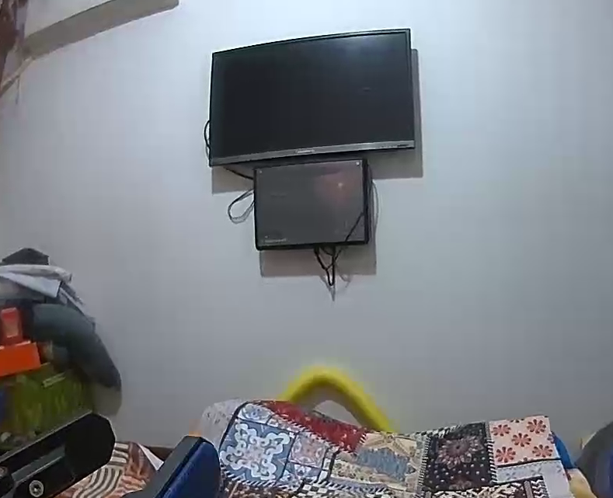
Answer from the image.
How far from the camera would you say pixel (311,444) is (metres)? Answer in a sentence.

Pixel (311,444) sits 0.84m from the camera.

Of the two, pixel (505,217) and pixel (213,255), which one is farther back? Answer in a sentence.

Comparing pixel (505,217) with pixel (213,255), the object at greater depth is pixel (213,255).

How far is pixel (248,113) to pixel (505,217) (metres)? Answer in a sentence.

Pixel (248,113) and pixel (505,217) are 0.95m apart.

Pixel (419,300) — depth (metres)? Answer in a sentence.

The camera is separated from pixel (419,300) by 1.57m.

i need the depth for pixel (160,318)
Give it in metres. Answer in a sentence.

Measured from the camera, pixel (160,318) is 1.81m away.

